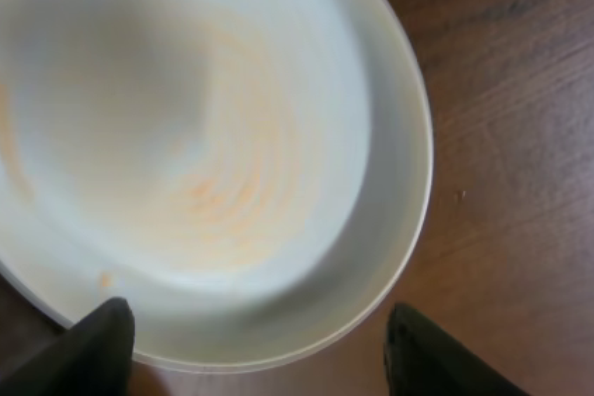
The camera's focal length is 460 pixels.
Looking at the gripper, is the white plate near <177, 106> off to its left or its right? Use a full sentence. In this image, the white plate near <177, 106> sits on the gripper's left.
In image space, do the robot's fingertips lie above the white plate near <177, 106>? No.
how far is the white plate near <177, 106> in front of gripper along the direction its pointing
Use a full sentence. The forward distance from the fingertips along the gripper's pointing direction to the white plate near <177, 106> is 10.2 centimetres.
